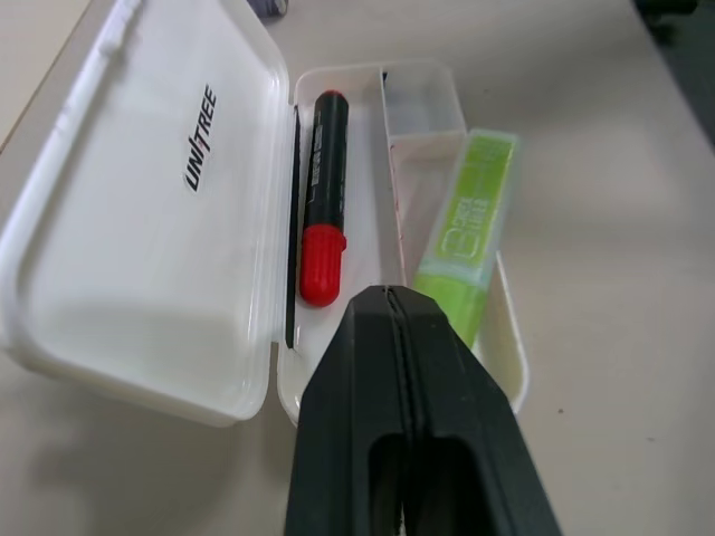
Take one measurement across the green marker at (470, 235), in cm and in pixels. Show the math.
Physical size ≈ 2.6 cm
Endpoints: (433, 226), (497, 242)
Apparent size = √((497 − 433)² + (242 − 226)²) = 66 px
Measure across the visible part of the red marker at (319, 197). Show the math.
Physical size ≈ 1.6 cm
Endpoints: (306, 197), (343, 199)
Apparent size = √((343 − 306)² + (199 − 197)²) = 37 px
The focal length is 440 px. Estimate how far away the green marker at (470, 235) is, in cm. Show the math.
Depth = focal length × physical size ÷ apparent size = 440 × 2.6 ÷ 66 = 17.3 cm
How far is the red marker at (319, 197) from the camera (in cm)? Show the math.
Depth = focal length × physical size ÷ apparent size = 440 × 1.6 ÷ 37 = 19.0 cm
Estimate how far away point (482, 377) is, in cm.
6.6
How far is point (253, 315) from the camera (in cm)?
15.8
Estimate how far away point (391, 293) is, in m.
0.090
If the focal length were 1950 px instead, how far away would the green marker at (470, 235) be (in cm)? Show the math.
Depth = focal length × physical size ÷ apparent size = 1950 × 2.6 ÷ 66 = 76.8 cm
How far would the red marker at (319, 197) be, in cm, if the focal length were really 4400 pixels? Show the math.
Depth = focal length × physical size ÷ apparent size = 4400 × 1.6 ÷ 37 = 190.3 cm
